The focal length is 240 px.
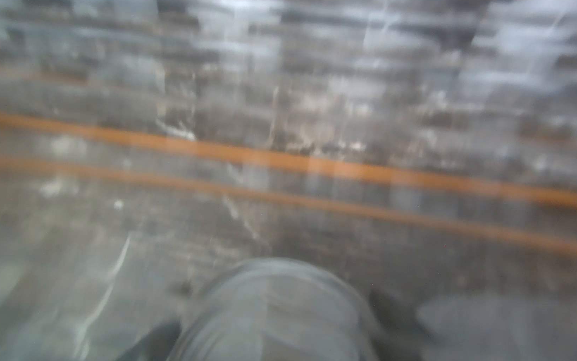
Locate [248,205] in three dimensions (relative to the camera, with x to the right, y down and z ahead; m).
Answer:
(-0.032, 0.018, 0.183)

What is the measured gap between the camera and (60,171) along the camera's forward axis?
18.7cm

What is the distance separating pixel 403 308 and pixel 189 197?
0.551ft

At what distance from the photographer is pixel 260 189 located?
189 millimetres

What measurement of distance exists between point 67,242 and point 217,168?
120 millimetres

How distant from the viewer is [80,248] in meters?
0.16

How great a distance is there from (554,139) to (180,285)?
32.8cm

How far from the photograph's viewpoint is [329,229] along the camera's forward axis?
17.9 centimetres

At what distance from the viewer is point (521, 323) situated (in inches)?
6.33

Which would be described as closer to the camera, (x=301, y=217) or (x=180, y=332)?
(x=180, y=332)

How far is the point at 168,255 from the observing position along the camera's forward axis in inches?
6.49

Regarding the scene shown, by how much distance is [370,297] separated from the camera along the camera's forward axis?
16.1 centimetres

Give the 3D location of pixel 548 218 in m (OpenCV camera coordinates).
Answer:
(0.194, 0.026, 0.189)

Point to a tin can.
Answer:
(268, 327)

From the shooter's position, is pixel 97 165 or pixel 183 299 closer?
pixel 183 299

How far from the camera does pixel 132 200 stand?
0.18m

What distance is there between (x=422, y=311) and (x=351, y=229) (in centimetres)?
6.3
